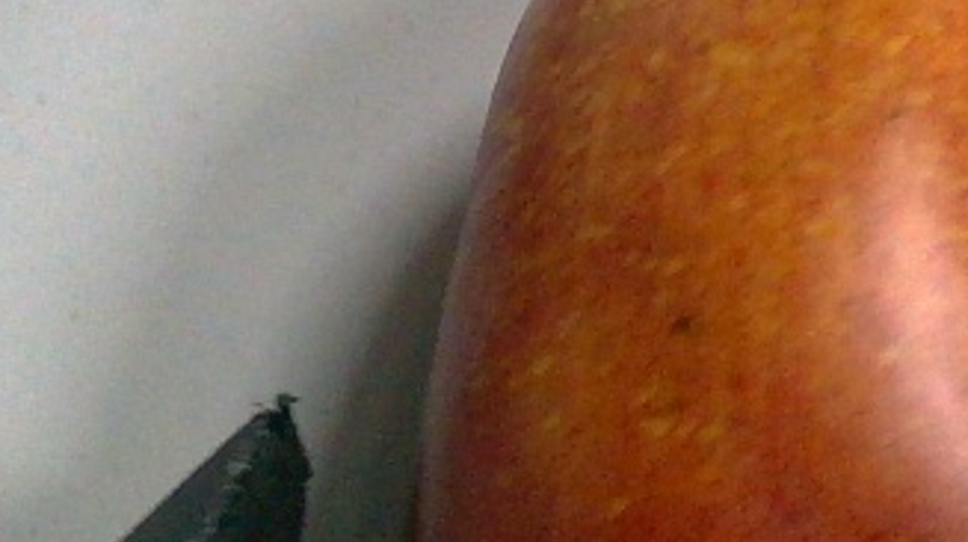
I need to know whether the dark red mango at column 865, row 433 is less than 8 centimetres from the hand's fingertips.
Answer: yes
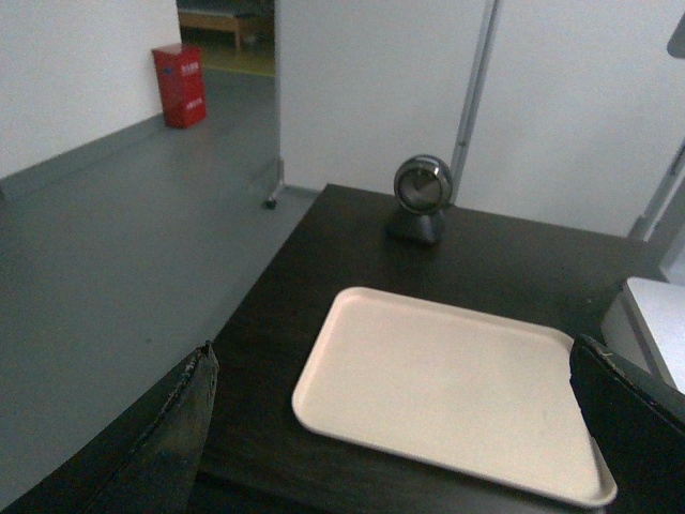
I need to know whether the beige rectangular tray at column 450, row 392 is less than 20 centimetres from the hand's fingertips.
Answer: no
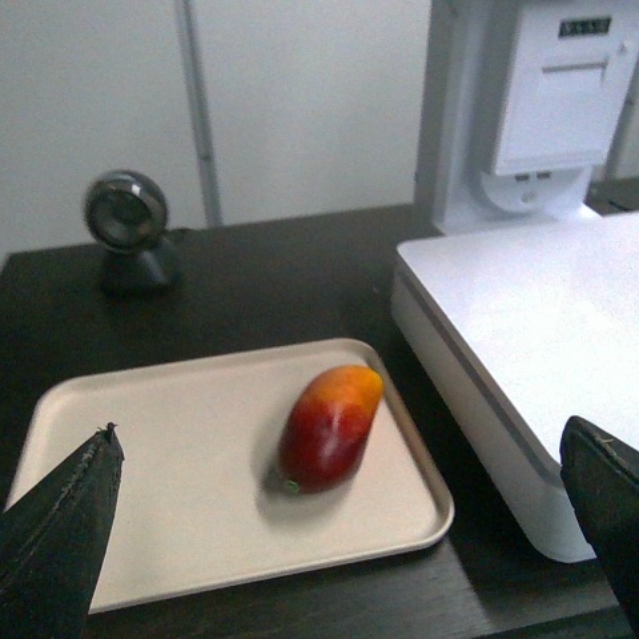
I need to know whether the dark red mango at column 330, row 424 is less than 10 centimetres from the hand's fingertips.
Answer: no
